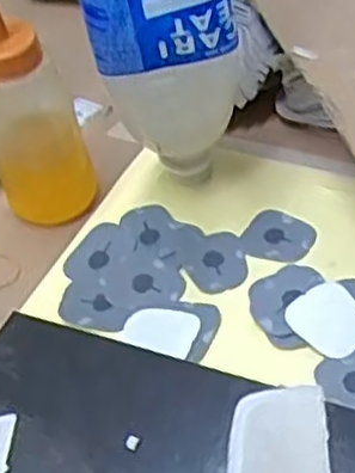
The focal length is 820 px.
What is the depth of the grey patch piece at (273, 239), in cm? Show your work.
Edge pixels: (239, 237), (316, 237)
Actual size ≈ 4.2 cm
Size in the image = 316 - 239 = 77 px
Distance from the camera = focal length × actual size / size in the image = 820 × 4.2 / 77 = 44.7 cm
